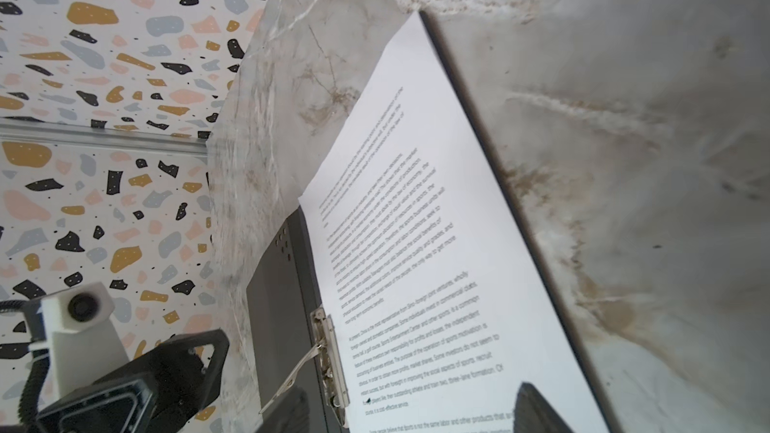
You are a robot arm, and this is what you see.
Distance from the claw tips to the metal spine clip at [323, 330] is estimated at 22.9 centimeters.
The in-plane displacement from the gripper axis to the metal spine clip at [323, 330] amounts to 7.9 centimeters left and 13.8 centimeters down.
